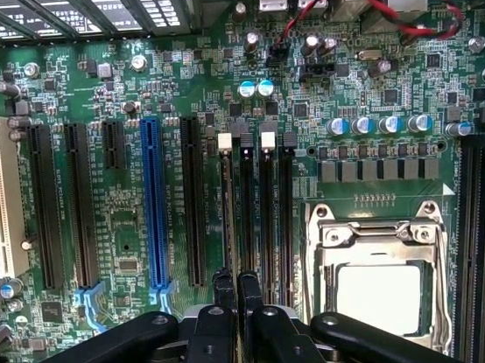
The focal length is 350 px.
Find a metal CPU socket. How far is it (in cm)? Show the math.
Position in the image: (374, 275)
Edge pixels: (307, 281), (446, 276)
Apparent size = √((446 − 307)² + (281 − 276)²) = 139 px
Real size ≈ 7.1 cm
Distance from the camera = focal length × real size / apparent size = 350 × 7.1 / 139 = 17.9 cm
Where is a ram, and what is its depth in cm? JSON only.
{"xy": [233, 219], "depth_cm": 18.0}
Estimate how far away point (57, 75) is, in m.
0.18
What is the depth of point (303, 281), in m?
0.18
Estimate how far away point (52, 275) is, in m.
0.19
